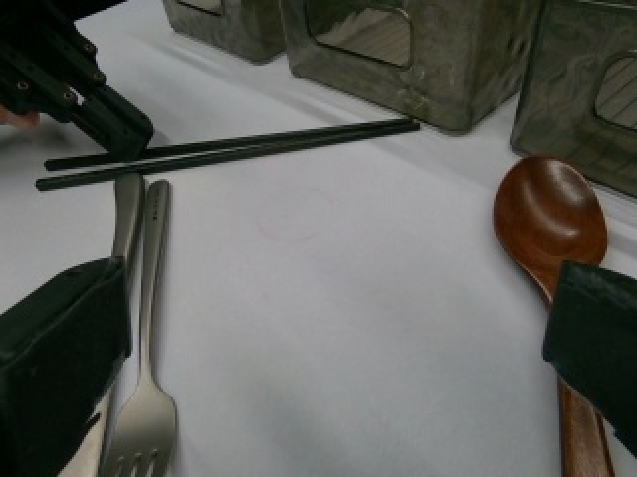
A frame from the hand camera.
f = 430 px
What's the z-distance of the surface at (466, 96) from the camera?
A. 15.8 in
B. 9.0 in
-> B.
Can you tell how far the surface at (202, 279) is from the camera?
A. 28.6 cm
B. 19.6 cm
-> B.
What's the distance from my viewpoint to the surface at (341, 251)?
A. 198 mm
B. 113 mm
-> A.
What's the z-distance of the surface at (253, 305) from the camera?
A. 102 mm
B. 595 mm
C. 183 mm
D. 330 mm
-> C.
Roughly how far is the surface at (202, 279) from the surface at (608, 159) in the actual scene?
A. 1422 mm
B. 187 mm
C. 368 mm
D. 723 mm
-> B.
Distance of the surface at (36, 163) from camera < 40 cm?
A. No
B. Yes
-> B.
